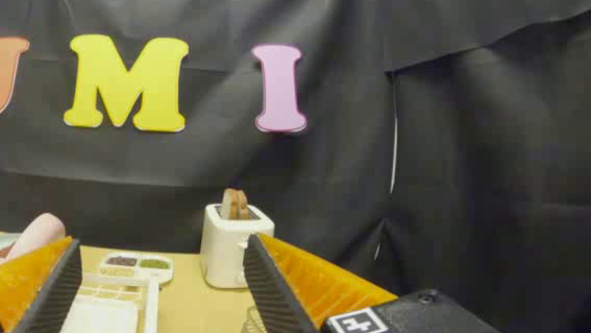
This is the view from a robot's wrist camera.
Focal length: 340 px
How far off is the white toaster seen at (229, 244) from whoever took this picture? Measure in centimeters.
61.6 cm.
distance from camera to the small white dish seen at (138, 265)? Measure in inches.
25.2 in.
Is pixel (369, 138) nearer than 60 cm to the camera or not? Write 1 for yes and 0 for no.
0
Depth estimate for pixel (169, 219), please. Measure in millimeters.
858 mm.
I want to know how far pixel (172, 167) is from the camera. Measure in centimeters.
85.1 cm.
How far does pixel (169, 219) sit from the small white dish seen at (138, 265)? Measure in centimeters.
23.4 cm.
